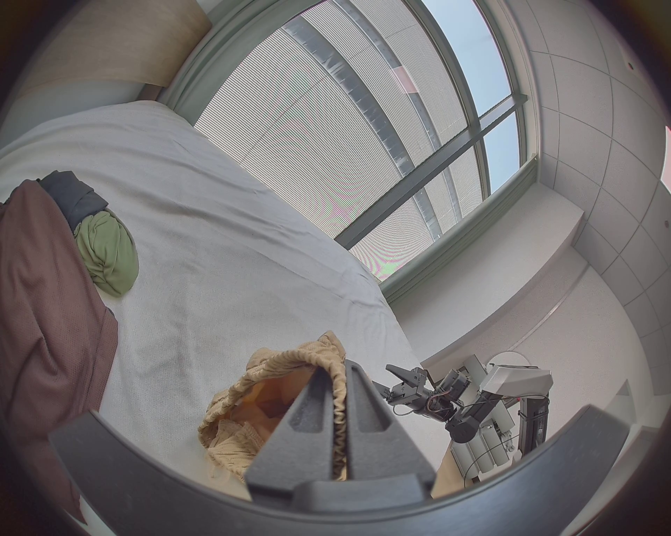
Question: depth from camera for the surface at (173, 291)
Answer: Depth: 23.6cm.

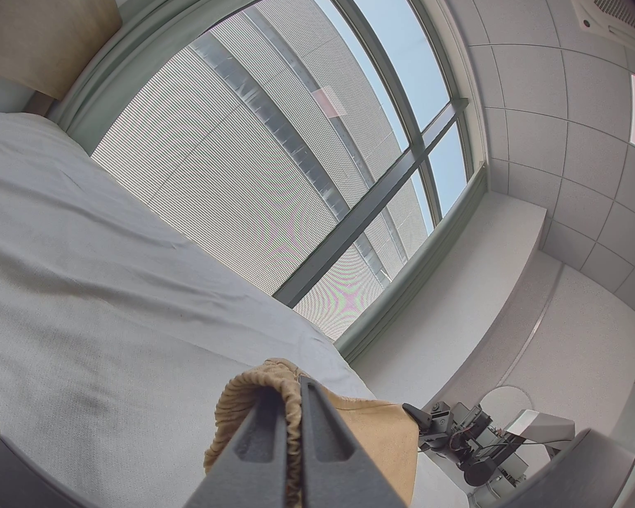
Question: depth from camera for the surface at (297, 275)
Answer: Depth: 147.3cm.

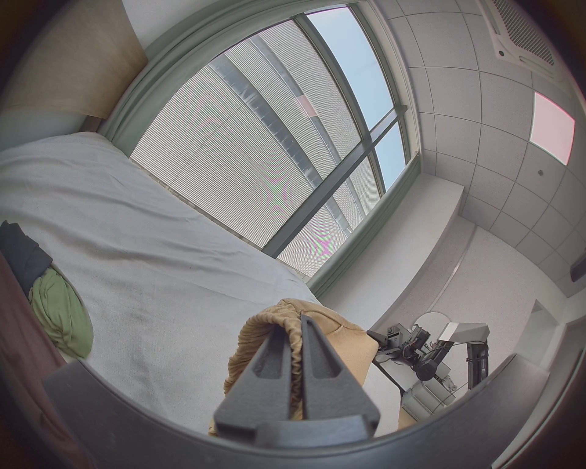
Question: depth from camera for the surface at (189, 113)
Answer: Depth: 73.1cm.

